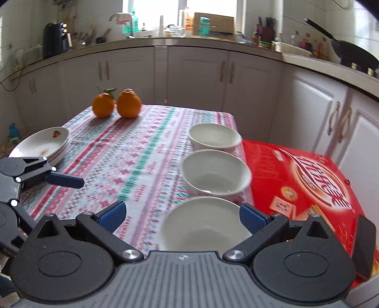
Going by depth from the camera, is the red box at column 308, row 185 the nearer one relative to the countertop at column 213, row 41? yes
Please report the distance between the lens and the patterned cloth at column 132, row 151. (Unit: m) I'd estimate 0.38 m.
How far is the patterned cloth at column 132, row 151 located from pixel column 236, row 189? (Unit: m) Best guess: 0.24 m.
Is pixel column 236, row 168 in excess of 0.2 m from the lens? yes
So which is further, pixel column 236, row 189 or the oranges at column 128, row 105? It's the oranges at column 128, row 105.
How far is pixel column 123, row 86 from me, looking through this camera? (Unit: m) I'd say 1.10 m.
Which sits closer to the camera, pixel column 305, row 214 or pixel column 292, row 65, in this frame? Going with pixel column 305, row 214.
